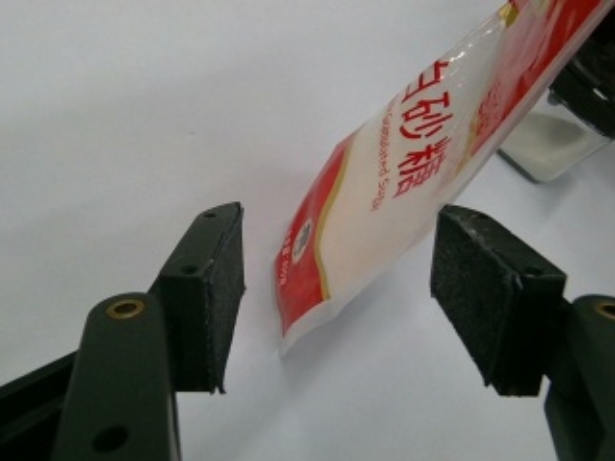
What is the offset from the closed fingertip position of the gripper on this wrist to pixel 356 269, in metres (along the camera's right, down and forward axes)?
(0.010, 0.012, 0.038)

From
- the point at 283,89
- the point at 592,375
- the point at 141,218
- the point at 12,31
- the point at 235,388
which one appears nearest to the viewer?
the point at 592,375

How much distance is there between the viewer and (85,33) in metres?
0.254

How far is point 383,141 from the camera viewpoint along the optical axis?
17.1 centimetres

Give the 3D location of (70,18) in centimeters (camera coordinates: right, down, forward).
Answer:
(-14.8, -13.3, 25.5)

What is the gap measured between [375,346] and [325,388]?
0.039 metres

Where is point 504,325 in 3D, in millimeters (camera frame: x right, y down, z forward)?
(36, 18, 77)

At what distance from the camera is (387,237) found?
146mm

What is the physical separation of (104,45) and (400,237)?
0.227 m

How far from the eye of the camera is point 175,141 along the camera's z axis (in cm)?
24.2

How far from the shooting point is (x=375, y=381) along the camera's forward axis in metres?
0.220

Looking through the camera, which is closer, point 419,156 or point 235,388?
point 419,156

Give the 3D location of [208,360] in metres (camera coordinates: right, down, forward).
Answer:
(-0.019, 0.025, 0.079)

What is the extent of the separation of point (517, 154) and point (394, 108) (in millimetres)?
228

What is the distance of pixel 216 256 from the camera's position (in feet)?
0.273

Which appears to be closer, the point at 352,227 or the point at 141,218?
the point at 352,227

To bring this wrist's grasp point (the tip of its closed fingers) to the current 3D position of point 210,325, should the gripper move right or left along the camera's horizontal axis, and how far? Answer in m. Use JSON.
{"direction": "left", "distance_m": 0.026}

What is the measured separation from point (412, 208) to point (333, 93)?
0.673 ft

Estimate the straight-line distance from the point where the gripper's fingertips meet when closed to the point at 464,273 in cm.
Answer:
3.4

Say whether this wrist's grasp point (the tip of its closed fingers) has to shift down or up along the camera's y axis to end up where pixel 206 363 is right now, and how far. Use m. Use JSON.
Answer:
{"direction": "down", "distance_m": 0.024}

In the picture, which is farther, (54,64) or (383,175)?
(54,64)

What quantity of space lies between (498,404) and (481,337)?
0.636ft

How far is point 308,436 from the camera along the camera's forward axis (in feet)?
0.634

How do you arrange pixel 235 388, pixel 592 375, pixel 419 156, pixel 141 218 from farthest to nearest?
pixel 141 218 > pixel 235 388 > pixel 419 156 > pixel 592 375

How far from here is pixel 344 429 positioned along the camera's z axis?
202mm

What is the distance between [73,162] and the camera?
212 millimetres

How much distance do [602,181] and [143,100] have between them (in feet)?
1.392
